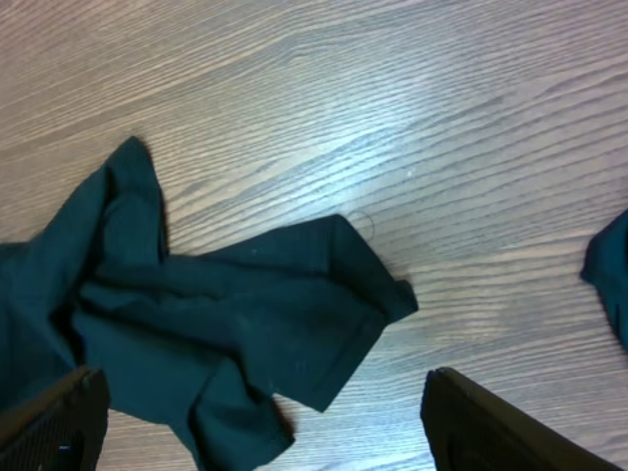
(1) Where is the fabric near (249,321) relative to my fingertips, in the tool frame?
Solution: 0.016 m left, then 0.168 m down, then 0.255 m forward
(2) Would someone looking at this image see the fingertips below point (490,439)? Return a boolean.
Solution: False
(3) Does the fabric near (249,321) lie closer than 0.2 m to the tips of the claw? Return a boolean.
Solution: False
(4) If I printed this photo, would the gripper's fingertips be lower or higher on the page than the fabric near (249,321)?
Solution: Lower
